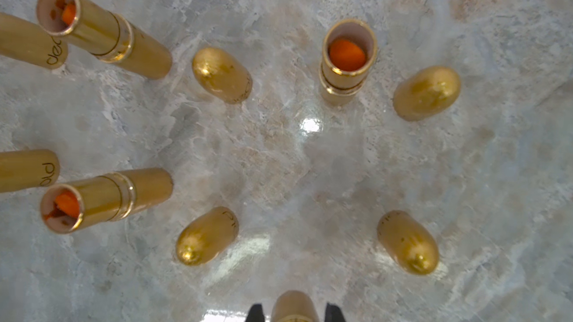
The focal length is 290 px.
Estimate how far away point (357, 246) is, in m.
0.15
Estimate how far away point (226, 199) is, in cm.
15.7
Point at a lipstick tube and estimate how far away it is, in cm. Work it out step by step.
Location: (99, 30)
Opposite edges: (93, 54), (115, 13)
Apparent size = sqrt((115 - 93)**2 + (54 - 13)**2) = 47 px
Physical size ~ 1.7 cm
Distance = focal length * physical size / apparent size = 290 * 1.7 / 47 = 10.5 cm
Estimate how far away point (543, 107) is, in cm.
14.2
